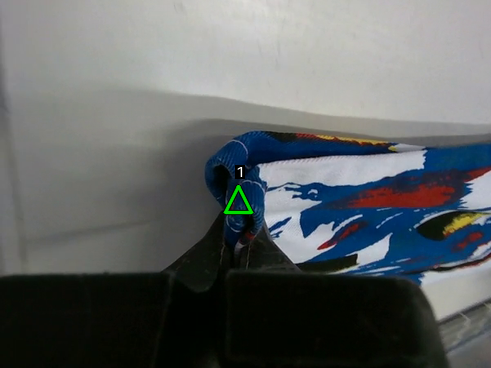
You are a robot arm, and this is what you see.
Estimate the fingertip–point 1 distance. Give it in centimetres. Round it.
4 centimetres from the fingertips.
